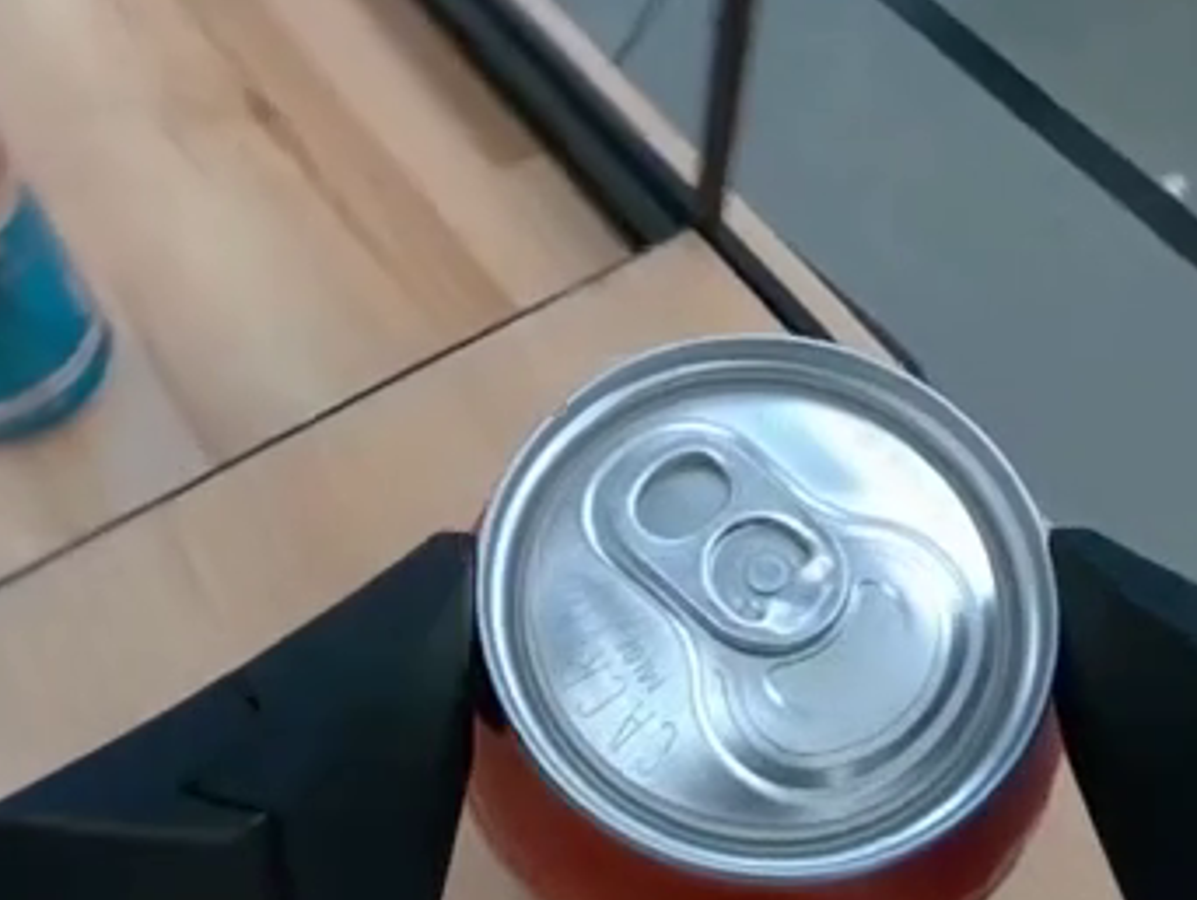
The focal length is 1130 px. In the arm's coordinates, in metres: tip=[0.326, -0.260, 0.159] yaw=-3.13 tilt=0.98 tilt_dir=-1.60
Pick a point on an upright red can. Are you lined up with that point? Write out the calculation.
Upright red can: pixel (764, 663)
Spot straight below the gripper: (781, 570)
Offset right in the picture ≈ -0.002 m
Offset up in the picture ≈ -0.010 m
Picture right, in the arm's axes = (cos(yaw), sin(yaw)) = (cos(-3.13), sin(-3.13)) = (-1.000, -0.012)
Picture up, in the arm's axes = (-sin(yaw), cos(yaw)) = (0.012, -1.000)
Move = offset right * picture right + offset up * picture up = -0.002 * (-1.000, -0.012) + (-0.010) * (0.012, -1.000) = (0.002, 0.010) m
Target = tip + move = (0.326, -0.260) + (0.002, 0.010) = (0.328, -0.250) m
Length of the move = sqrt(0.002^2 + 0.010^2) = 0.010 m
Lined up (within 0.02 m)? 0.010 < 0.02, so yes
